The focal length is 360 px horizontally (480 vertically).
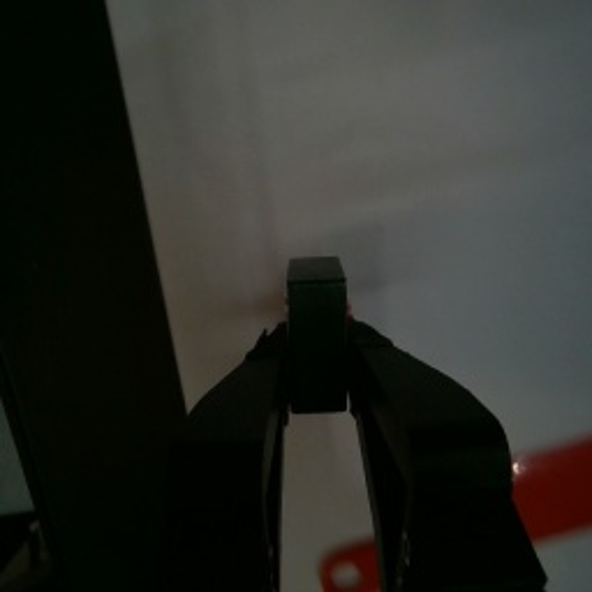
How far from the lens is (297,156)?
0.193 meters

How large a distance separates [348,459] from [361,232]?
0.100m

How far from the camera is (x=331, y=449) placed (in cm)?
21.4

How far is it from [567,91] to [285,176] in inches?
5.59

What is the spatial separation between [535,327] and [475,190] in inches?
2.57

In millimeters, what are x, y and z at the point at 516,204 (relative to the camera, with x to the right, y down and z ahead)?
(114, -36, 187)

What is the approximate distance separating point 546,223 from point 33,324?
297 mm

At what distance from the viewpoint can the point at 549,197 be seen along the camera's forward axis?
18.4 cm

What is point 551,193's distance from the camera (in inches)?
7.22

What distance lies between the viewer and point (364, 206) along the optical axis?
0.646ft

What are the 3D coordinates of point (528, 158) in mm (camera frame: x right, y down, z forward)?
(117, -53, 182)

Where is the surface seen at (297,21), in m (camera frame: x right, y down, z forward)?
(-0.001, -0.103, 0.179)

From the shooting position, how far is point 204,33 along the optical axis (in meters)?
0.182

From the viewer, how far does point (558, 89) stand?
17.4 cm

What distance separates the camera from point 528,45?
172mm

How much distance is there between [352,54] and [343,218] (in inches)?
2.45

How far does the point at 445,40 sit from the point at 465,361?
127 mm

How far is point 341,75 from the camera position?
18.5 cm
